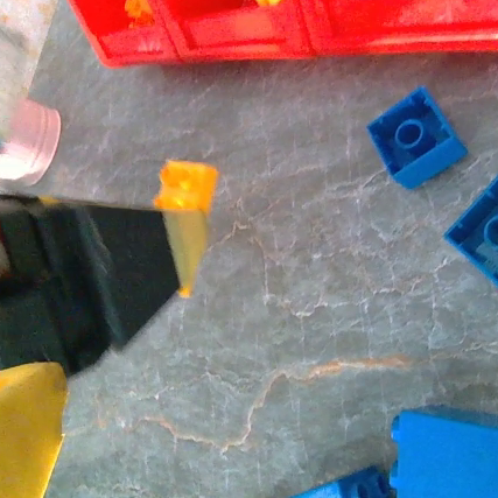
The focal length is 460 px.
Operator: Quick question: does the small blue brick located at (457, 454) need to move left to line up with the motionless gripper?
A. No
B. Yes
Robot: B
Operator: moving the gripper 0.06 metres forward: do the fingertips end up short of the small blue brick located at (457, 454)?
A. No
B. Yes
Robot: A
